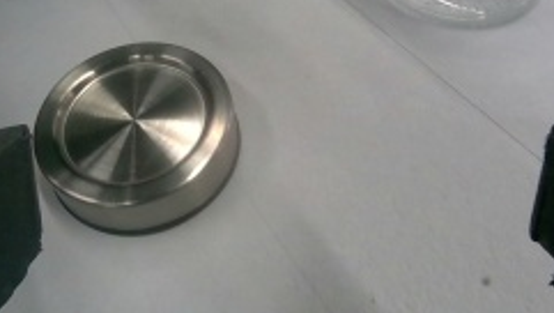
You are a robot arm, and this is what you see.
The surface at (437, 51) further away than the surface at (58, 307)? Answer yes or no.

yes

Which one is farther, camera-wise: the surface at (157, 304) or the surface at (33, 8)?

the surface at (33, 8)

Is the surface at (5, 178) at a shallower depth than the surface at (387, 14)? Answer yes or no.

yes

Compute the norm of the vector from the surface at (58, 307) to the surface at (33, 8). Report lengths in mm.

152 mm

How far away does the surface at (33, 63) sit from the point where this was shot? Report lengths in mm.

215 mm

